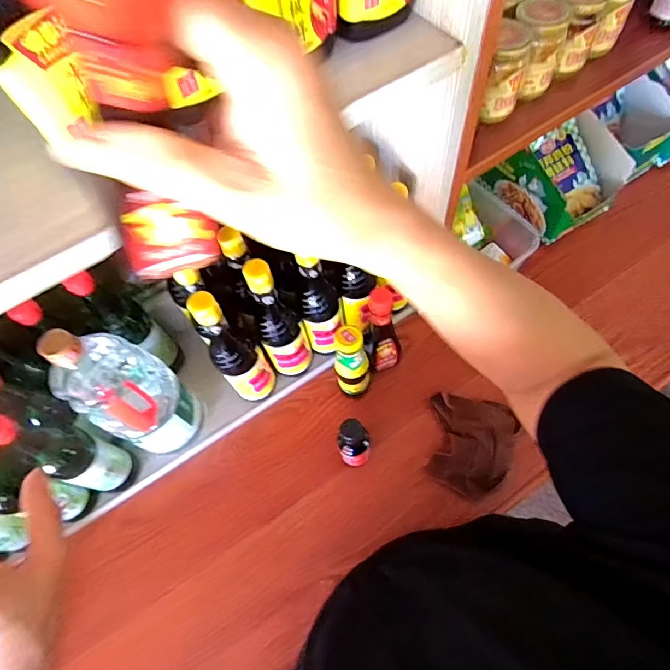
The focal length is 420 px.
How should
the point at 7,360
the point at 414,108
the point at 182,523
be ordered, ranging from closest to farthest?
the point at 414,108
the point at 7,360
the point at 182,523

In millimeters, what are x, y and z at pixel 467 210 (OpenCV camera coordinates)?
(241, -222, 776)

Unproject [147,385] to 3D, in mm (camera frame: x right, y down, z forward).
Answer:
(-244, 68, 563)

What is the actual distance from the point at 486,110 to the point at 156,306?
56.9 centimetres

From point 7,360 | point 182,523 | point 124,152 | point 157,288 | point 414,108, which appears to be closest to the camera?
point 124,152

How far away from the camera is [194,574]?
607 mm

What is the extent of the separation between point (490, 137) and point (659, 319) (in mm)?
472

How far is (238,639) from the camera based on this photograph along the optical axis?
571 millimetres

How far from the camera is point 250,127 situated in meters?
0.157

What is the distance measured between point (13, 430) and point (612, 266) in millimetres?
1011

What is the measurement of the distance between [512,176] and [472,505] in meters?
0.595

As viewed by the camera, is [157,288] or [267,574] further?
[157,288]

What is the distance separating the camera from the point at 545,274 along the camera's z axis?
0.848 m

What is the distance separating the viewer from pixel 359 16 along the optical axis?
0.383m

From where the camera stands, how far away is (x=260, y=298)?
544 mm

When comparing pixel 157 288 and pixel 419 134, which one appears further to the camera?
pixel 157 288

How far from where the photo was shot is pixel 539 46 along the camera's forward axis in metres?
0.536

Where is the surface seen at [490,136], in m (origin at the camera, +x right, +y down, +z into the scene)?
(0.215, -0.271, 0.596)

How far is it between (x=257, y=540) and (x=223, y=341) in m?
0.308

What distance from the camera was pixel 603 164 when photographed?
2.609 ft

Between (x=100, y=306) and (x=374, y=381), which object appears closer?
(x=100, y=306)

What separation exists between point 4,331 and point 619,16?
0.954 metres

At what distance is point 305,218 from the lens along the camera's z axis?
180 millimetres
